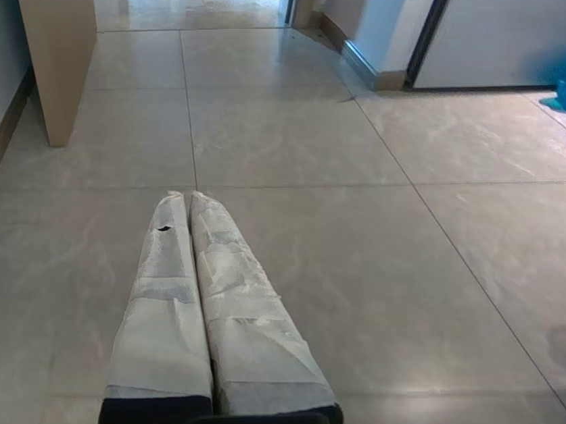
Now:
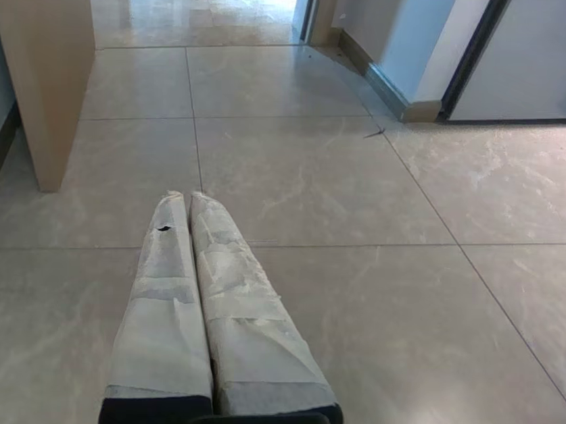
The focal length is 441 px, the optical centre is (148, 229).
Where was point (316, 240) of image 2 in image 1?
[290, 181]
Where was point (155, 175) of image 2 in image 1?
[151, 133]
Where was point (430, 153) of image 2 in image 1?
[394, 114]
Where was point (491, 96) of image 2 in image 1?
[449, 68]
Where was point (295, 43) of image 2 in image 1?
[280, 26]
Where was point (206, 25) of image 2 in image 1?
[199, 11]
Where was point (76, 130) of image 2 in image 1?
[80, 98]
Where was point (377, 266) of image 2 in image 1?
[341, 201]
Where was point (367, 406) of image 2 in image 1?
[325, 300]
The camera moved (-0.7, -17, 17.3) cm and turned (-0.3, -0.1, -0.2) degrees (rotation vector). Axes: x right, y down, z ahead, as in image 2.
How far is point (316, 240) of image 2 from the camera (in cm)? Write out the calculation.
In image 1: (290, 181)
Lens distortion: small
With the camera's turn undone = (290, 181) rotated by (0.3, 0.1, 0.2) degrees = (291, 179)
Disparity in y = 179 - 240 = -61 px
Pixels from centre = 179 - 229 = -50 px
Depth = (focal length · move down - pixels from centre · move ahead) / disparity = (441 · (-17) - (-50) · 17.3) / (-61) = (-7497 - (-865)) / (-61) = -6632 / (-61) = 108.7 cm
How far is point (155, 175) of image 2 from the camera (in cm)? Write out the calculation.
In image 1: (151, 133)
Lens distortion: small
With the camera's turn undone = (151, 133) rotated by (0.3, 0.1, 0.2) degrees = (152, 131)
Disparity in y = 131 - 175 = -44 px
Pixels from centre = 131 - 229 = -98 px
Depth = (focal length · move down - pixels from centre · move ahead) / disparity = (441 · (-17) - (-98) · 17.3) / (-44) = (-7497 - (-1695.4)) / (-44) = -5801.6 / (-44) = 131.9 cm
